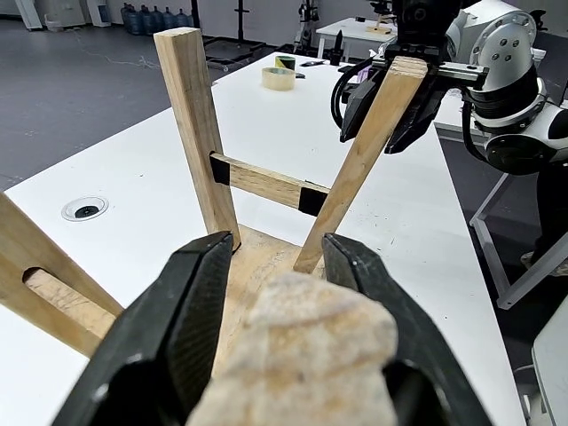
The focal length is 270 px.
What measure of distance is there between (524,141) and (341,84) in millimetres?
232

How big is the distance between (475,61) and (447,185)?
0.326 meters

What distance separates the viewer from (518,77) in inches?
10.74

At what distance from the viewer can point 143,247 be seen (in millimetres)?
346

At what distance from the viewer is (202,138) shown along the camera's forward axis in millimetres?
226

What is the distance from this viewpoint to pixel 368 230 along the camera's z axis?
0.418 m

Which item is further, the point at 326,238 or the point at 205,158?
the point at 205,158

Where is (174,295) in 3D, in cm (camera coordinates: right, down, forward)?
(-2.5, 1.5, 6.1)

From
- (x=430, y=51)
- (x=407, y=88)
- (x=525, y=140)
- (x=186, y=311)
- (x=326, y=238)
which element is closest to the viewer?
(x=186, y=311)

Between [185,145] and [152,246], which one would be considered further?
[152,246]

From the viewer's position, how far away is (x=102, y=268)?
31.4 centimetres

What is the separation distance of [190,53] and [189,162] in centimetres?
8.7

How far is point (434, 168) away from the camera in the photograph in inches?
24.31

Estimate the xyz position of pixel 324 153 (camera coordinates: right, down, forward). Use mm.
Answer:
(89, -169, 612)

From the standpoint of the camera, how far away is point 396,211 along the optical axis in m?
0.466

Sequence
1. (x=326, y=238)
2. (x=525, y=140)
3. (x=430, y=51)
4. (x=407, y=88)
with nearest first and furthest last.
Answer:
(x=326, y=238) → (x=407, y=88) → (x=430, y=51) → (x=525, y=140)

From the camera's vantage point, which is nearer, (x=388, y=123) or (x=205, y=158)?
(x=388, y=123)

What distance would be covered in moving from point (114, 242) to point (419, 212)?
473mm

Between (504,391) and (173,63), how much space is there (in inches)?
15.66

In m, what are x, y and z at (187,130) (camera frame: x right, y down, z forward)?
(-0.078, -0.078, 0.215)

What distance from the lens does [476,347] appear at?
288mm

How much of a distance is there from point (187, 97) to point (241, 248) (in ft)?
0.660

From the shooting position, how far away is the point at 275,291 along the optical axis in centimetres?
6.8
